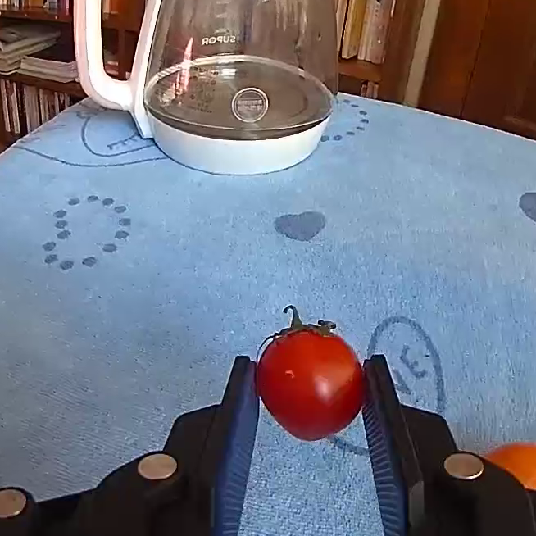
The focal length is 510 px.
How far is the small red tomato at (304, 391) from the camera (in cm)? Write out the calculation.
True span ≈ 2.5 cm
Endpoints: (285, 428), (335, 335)
Span in the image = √((335 − 285)² + (428 − 335)²) = 106 px
Depth = focal length × true span ÷ span in the image = 510 × 2.5 ÷ 106 = 12.0 cm
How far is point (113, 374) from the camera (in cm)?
20.6
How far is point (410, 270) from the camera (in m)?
0.293
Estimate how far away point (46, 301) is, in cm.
22.7
